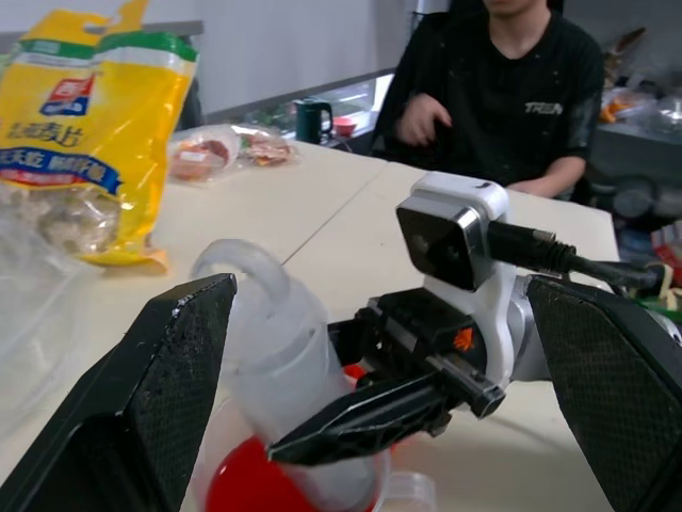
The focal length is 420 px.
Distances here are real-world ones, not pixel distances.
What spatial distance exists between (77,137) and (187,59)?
0.144 metres

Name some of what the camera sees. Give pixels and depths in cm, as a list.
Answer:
- person (512,84): 91.8 cm

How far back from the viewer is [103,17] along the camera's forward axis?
0.502 meters

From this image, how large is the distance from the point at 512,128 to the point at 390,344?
900mm

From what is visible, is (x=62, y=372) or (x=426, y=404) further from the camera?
(x=62, y=372)

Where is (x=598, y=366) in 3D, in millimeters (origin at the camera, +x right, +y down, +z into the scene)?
(46, 19, 73)

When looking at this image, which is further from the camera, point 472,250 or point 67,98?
point 67,98

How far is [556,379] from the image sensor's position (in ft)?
0.290

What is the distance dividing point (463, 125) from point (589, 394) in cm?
99.3

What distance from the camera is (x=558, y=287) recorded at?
0.287ft

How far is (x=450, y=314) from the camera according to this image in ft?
0.628

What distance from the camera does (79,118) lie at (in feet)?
1.454

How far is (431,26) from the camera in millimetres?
983

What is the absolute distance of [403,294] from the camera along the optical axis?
0.677ft

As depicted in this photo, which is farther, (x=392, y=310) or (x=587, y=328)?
(x=392, y=310)

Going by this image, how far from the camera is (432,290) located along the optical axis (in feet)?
0.691

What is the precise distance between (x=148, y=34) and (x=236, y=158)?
0.252 meters

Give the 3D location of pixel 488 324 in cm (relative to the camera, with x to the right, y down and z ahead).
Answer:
(7.0, 3.2, 19.6)
